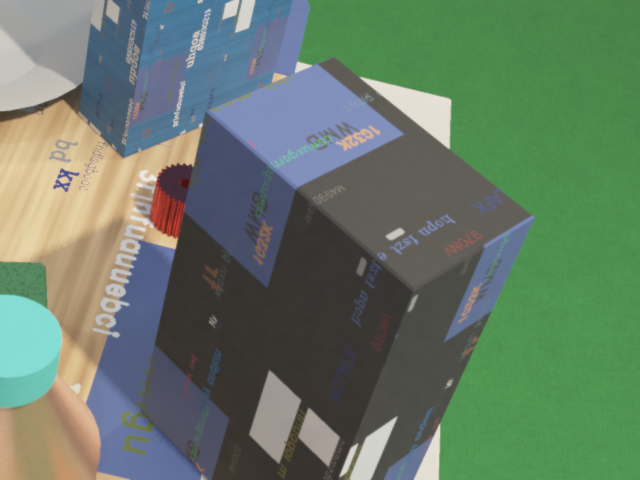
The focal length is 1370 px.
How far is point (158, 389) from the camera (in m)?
0.554
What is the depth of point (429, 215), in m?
0.447
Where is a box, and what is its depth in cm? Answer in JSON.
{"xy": [324, 285], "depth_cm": 45.1}
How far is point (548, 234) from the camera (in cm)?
168.5
